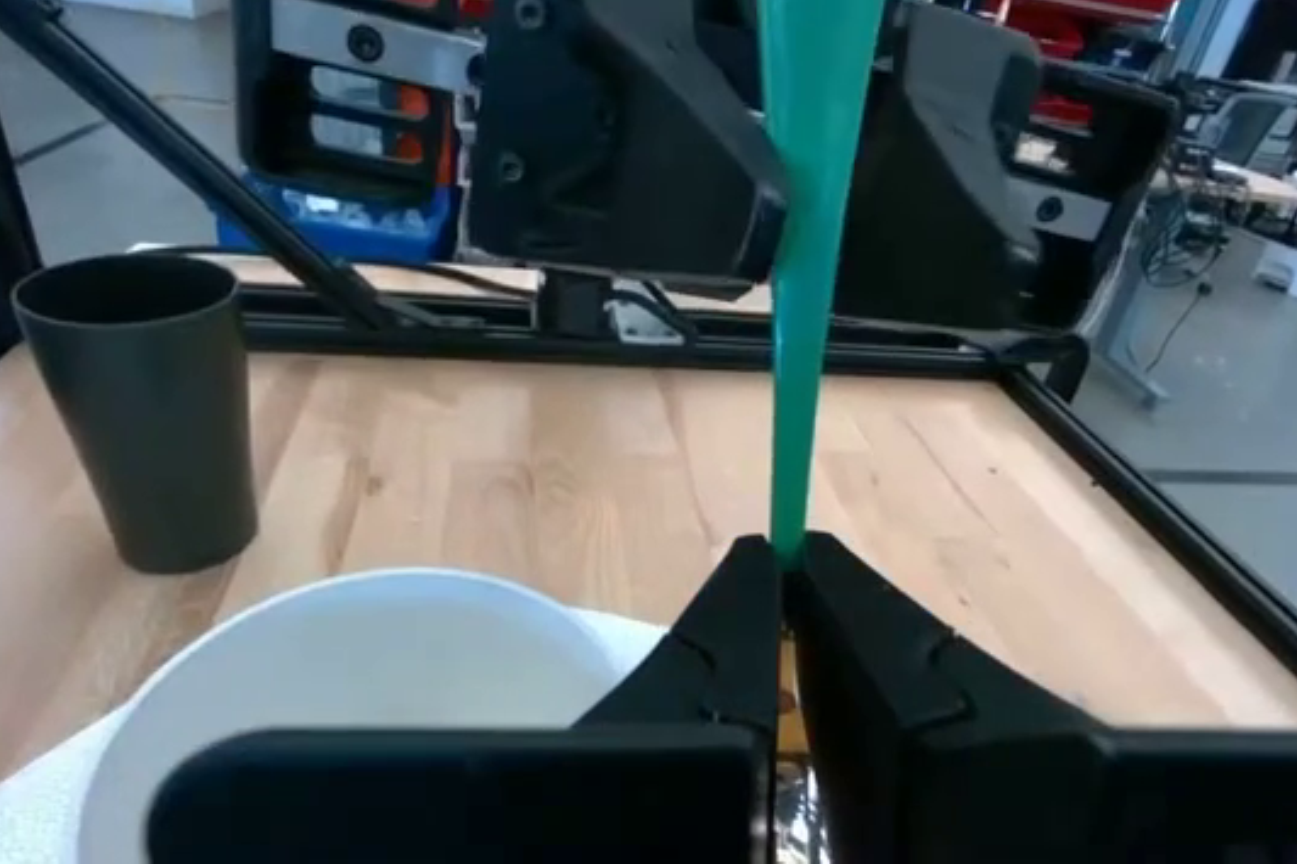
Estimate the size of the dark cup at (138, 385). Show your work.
Actual span: about 14.0 cm
Opposite edges: (119, 257), (166, 570)
Span in pixels = sqrt((166 - 119)^2 + (570 - 257)^2) = 317 px
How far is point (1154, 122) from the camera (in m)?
0.176
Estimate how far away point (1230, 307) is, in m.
3.838
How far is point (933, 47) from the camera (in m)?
0.139
